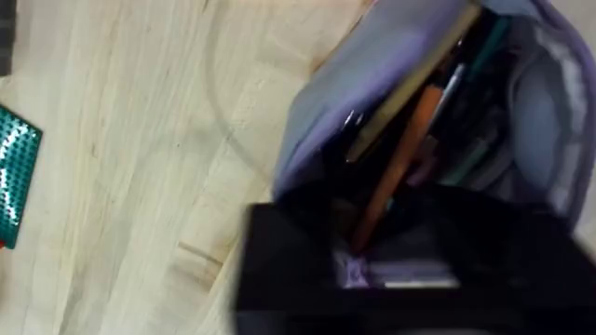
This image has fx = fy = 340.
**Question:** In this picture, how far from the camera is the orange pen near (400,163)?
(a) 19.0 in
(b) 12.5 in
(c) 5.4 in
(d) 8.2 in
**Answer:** (d)

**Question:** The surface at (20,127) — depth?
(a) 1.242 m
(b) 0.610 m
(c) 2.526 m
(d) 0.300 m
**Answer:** (d)

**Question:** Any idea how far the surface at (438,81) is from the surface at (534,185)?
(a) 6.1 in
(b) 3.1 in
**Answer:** (b)

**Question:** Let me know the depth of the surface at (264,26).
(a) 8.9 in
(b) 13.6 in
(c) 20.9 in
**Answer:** (a)

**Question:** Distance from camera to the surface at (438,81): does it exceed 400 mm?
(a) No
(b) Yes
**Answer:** (a)

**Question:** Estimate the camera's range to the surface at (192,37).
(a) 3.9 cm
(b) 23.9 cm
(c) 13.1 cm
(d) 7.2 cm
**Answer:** (b)

